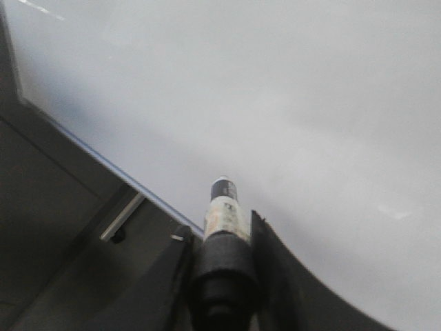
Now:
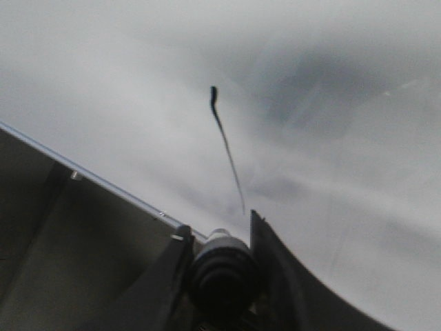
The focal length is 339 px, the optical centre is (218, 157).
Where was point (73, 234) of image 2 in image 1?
[86, 290]
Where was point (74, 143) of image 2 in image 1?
[183, 190]
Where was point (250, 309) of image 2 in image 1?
on the gripper
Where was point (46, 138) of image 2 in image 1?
[157, 185]
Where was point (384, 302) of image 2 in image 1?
[384, 321]
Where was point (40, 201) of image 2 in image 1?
[67, 251]
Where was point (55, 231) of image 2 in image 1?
[69, 284]
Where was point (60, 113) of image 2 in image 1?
[186, 168]
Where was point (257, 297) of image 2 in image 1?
on the gripper
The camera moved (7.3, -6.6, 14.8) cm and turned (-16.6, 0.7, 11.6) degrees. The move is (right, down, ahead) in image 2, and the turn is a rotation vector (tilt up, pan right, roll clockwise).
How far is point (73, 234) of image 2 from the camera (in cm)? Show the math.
Match in image 1: (86, 290)
Lens distortion: small
With the camera's turn undone = (86, 290) rotated by (16.6, -0.7, -11.6) degrees = (109, 208)
Parallax in x = 109 - 73 = 36 px
Pixels from centre = 109 - 218 = -109 px
Depth = (focal length * move right - pixels from centre * move ahead) / parallax = (339 * 7.3 - (-109) * 14.8) / 36 = (2474.7 - (-1613.2)) / 36 = 4087.9 / 36 = 113.6 cm
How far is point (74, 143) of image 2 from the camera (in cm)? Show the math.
Match in image 1: (183, 190)
Lens distortion: small
With the camera's turn undone = (183, 190) rotated by (16.6, -0.7, -11.6) degrees = (176, 98)
Parallax in x = 176 - 74 = 102 px
Pixels from centre = 176 - 218 = -42 px
Depth = (focal length * move right - pixels from centre * move ahead) / parallax = (339 * 7.3 - (-42) * 14.8) / 102 = (2474.7 - (-621.6)) / 102 = 3096.3 / 102 = 30.4 cm
